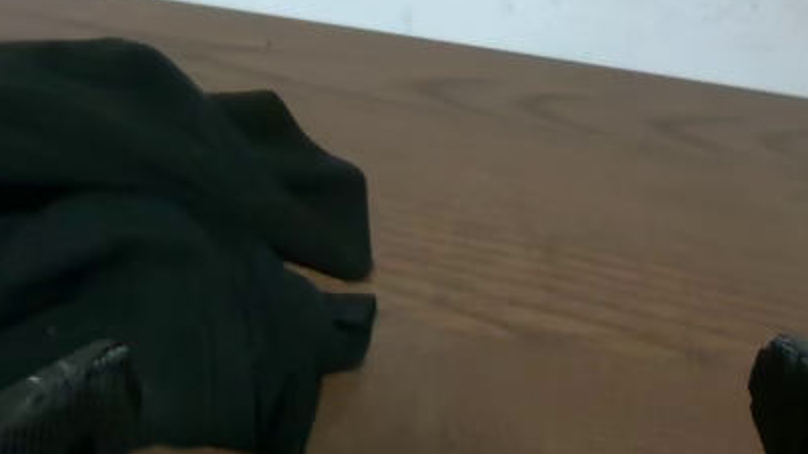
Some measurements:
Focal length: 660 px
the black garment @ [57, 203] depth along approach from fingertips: 6.9 inches
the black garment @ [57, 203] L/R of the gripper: left
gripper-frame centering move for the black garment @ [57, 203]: left: 6.8 inches, then down: 3.1 inches
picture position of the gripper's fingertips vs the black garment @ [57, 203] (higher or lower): lower
